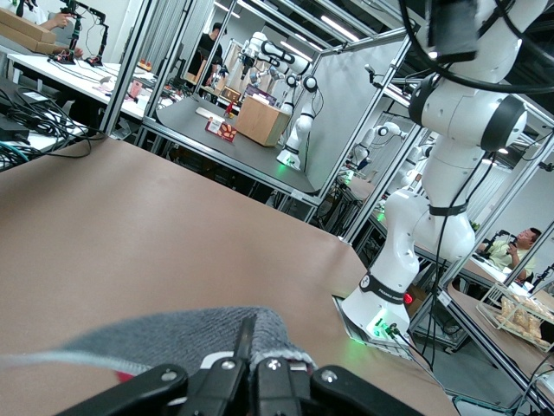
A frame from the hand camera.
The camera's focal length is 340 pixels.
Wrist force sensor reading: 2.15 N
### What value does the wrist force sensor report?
The wrist force sensor reports 2.15 N.

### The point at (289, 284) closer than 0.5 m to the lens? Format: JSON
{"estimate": false}

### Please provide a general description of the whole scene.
The photo shows an indoor robotics workspace with several white robot arms mounted at tables and surrounded by metal framing. A brown work surface fills much of the foreground, with a black gripper and a grey fabric item at the lower edge. People, cables and other equipment are visible in the background.

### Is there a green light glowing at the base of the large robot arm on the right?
Yes, a green light is glowing at the base of that robot arm.

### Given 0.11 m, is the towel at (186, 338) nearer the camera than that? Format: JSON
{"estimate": false}

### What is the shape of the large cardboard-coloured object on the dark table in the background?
It is box-shaped, with flat rectangular sides.

